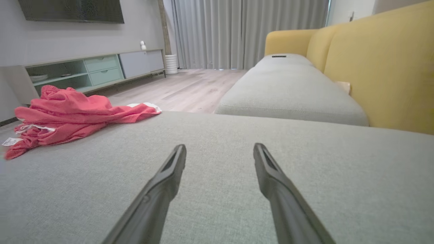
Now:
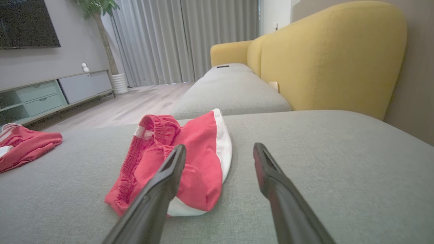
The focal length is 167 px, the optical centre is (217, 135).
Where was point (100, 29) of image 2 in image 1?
[161, 8]
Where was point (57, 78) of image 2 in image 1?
[118, 53]
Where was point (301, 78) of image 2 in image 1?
[392, 85]
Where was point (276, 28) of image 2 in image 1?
[352, 17]
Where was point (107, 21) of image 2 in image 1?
[167, 0]
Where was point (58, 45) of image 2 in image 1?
[122, 22]
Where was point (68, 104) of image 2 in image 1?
[125, 78]
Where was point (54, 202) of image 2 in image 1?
[95, 197]
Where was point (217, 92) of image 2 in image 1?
[274, 87]
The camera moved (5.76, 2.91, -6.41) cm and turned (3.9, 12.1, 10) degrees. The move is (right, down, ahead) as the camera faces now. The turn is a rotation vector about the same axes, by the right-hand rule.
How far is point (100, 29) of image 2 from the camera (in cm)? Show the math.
Same point in image 1: (161, 8)
Lens distortion: small
Corrected for the turn = (161, 8) rotated by (-3.9, -12.1, -10) degrees = (100, 27)
Parallax in y = 27 - 29 = -2 px, too small to triangulate
Depth by eye ~ 291.7 cm
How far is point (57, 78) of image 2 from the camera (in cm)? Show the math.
Same point in image 1: (118, 53)
Lens distortion: too large to triangulate
Depth by eye ~ 194.7 cm
